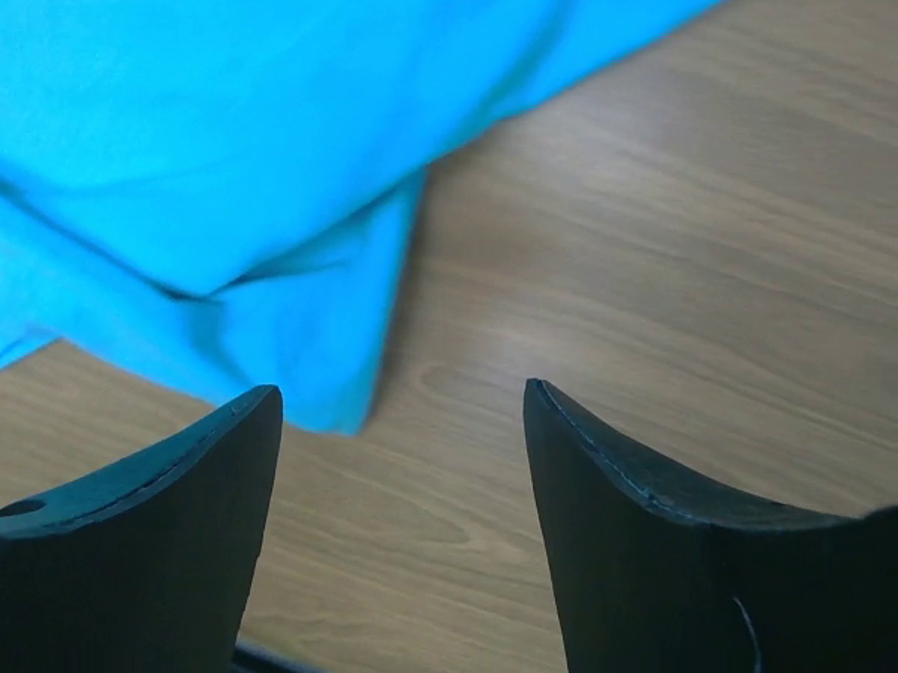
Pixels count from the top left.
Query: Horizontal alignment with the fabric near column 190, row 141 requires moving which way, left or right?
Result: Looks like left.
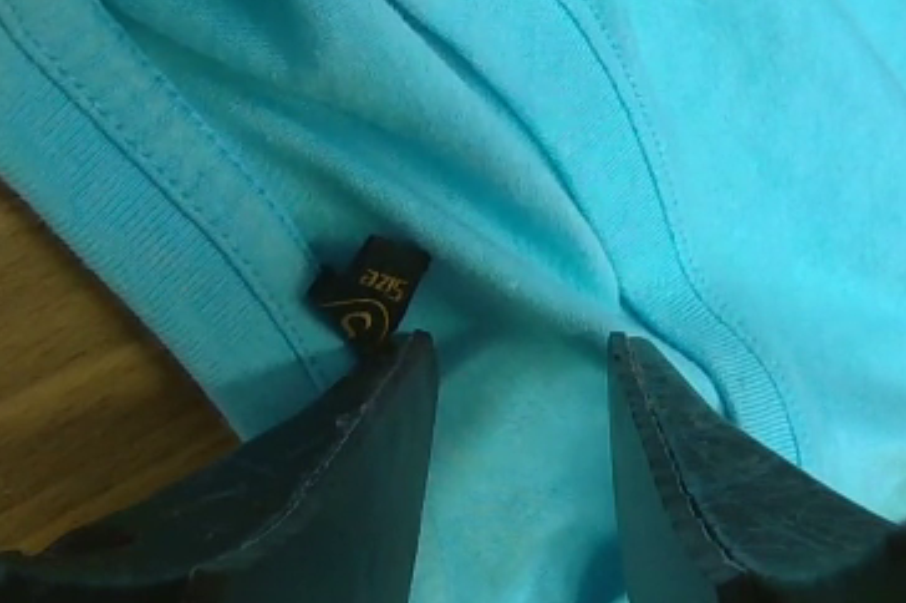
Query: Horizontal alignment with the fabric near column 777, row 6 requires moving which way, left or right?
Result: Looks like right.
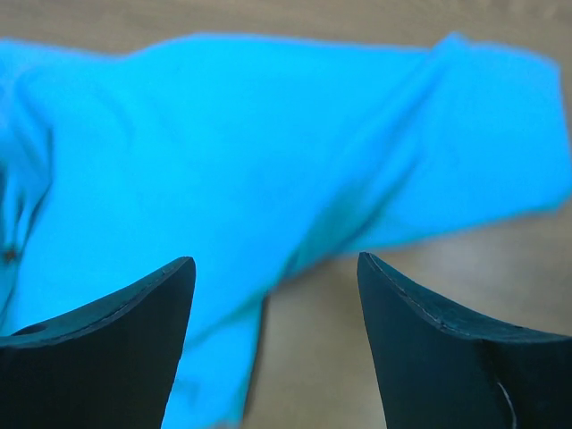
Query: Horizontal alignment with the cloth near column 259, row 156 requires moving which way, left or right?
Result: Looks like left.
